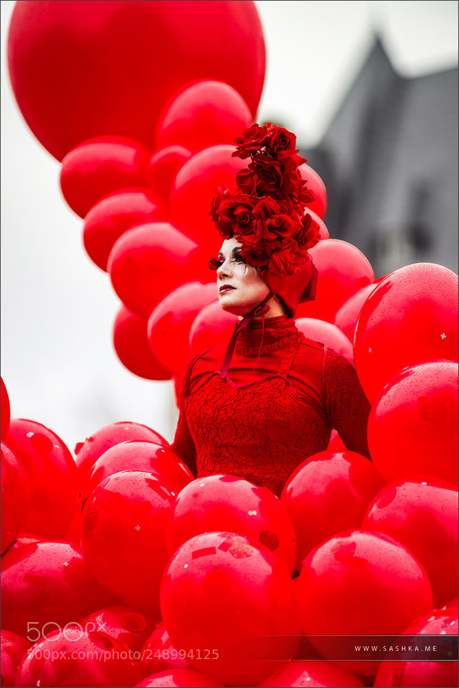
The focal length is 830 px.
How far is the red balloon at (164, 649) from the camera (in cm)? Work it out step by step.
Edge pixels: (162, 622), (186, 668)
Real size ≈ 10.3 cm
Apparent size = √((186 − 162)² + (668 − 622)²) = 52 px
Depth = focal length × real size ÷ apparent size = 830 × 10.3 ÷ 52 = 164.4 cm
